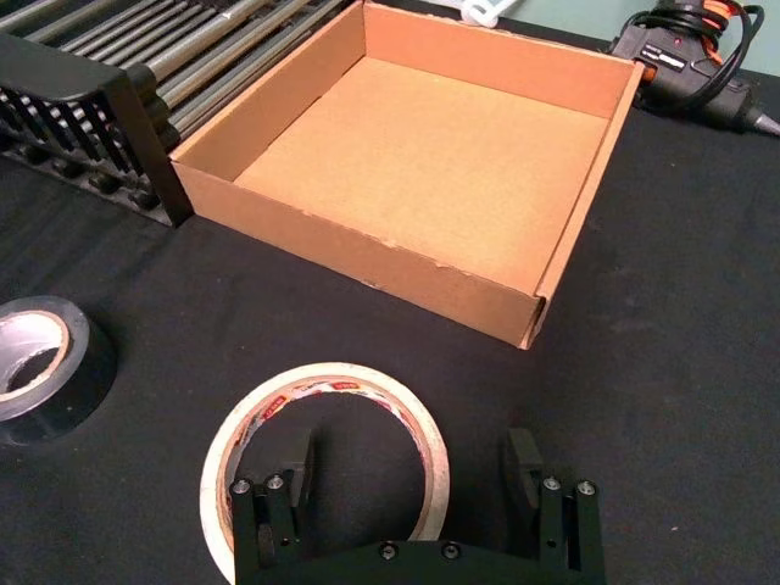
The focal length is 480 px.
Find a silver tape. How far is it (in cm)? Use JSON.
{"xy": [56, 390], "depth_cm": 18.6}
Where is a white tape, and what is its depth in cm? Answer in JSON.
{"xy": [244, 427], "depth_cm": 19.3}
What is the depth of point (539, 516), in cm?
14.6
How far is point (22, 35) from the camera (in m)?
0.35
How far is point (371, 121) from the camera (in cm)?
32.0
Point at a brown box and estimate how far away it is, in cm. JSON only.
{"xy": [354, 244], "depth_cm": 22.0}
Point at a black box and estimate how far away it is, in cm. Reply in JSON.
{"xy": [73, 79], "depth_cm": 19.9}
